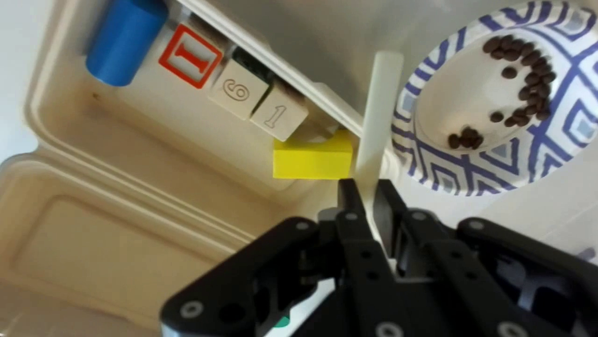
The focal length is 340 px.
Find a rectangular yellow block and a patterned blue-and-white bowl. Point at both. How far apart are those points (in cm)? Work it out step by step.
Rectangular yellow block: at (306, 160), depth ≈ 26.4 cm
Patterned blue-and-white bowl: at (520, 155), depth ≈ 27.6 cm
Difference in the image plane ≈ 17.2 cm
Depth difference = 27.6 - 26.4 = 1.2 cm
Distance = √(difference in the image plane² + depth difference²) = √(17.2² + 1.2²) = 17.2 cm
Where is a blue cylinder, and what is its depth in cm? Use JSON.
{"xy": [136, 18], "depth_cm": 20.4}
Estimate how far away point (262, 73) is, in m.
0.232
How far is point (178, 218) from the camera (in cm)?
29.1
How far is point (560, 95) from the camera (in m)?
0.252
